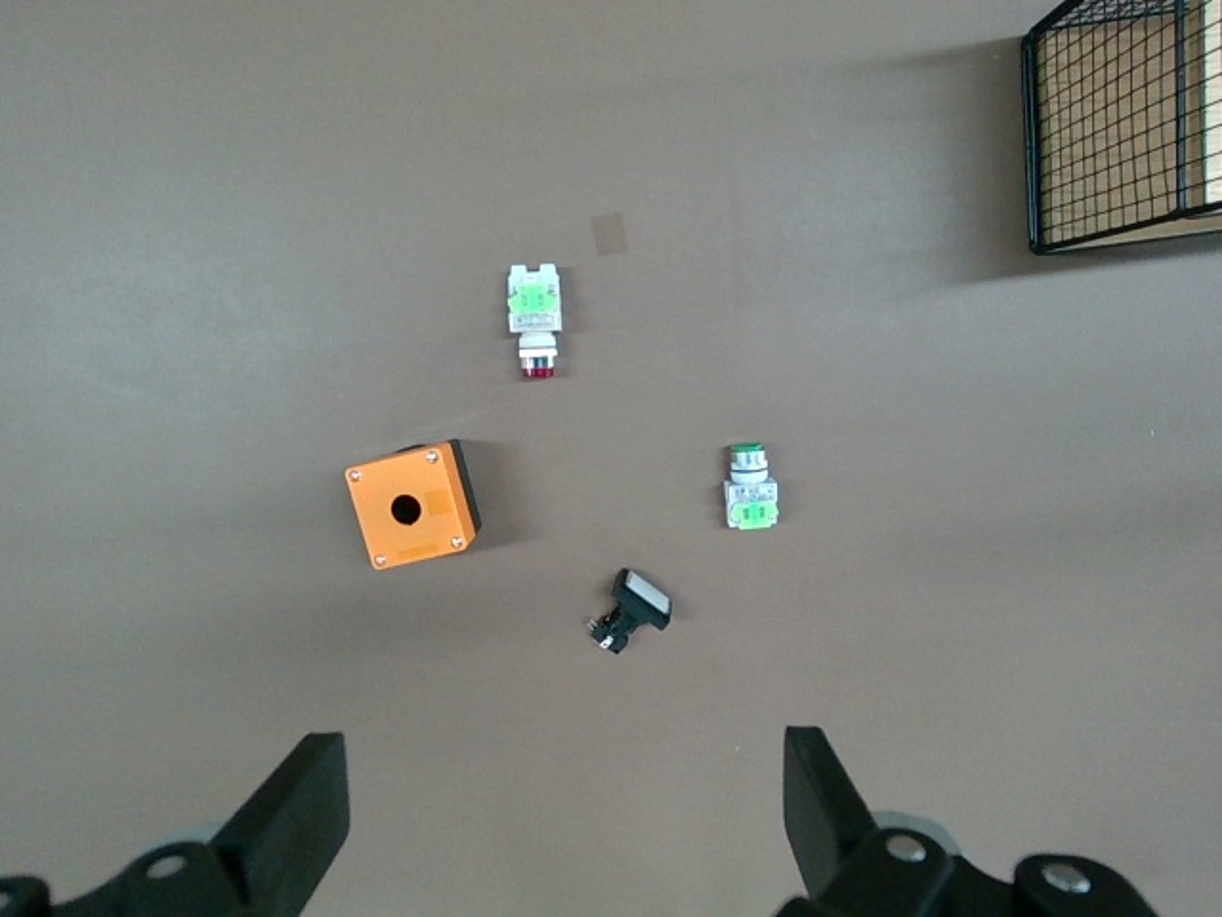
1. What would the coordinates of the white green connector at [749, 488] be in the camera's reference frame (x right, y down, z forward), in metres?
(0.100, 0.016, 0.560)
